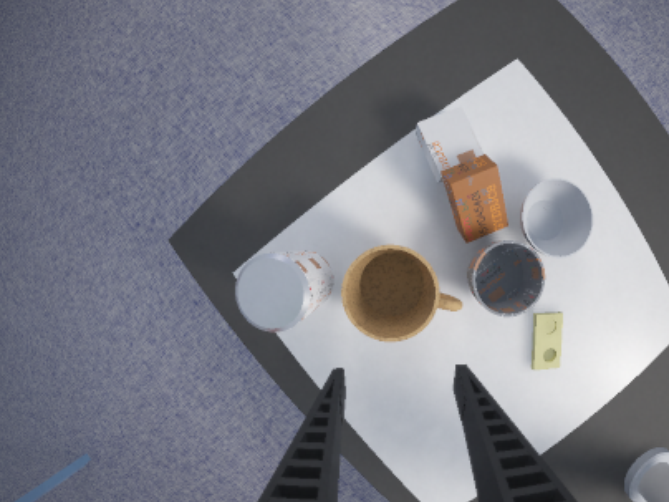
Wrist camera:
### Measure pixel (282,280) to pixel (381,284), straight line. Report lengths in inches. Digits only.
5.5

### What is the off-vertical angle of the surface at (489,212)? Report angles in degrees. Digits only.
52

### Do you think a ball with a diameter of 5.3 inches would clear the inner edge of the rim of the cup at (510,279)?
No

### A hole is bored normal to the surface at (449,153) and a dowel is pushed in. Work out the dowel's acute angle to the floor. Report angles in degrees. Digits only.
90

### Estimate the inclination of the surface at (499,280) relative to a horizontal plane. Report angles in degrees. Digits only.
0

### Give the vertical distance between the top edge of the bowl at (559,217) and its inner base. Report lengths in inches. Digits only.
1.6

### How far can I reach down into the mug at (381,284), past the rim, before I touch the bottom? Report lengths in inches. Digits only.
3.2

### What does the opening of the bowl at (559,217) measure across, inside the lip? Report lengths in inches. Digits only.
3.1

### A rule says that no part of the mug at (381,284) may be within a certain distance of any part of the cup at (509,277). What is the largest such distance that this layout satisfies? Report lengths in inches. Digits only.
0.6

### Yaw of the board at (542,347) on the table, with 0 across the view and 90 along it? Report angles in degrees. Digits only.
88

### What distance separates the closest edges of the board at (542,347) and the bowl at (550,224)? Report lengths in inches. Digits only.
2.7

